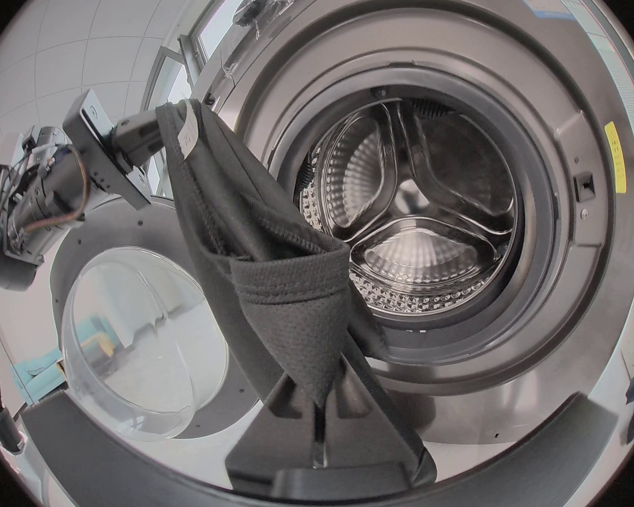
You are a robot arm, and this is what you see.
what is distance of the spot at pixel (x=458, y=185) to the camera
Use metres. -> 0.326 m from the camera.
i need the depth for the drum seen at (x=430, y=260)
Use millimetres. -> The drum seen at (x=430, y=260) sits about 424 mm away.
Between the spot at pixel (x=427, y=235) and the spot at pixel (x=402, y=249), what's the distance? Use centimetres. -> approx 7.4 cm
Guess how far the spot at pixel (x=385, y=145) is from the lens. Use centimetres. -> The spot at pixel (x=385, y=145) sits about 37.3 cm away.
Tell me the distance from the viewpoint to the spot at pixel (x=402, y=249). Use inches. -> It's roughly 18.0 in from the lens.
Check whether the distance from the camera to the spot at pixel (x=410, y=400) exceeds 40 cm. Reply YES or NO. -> NO.
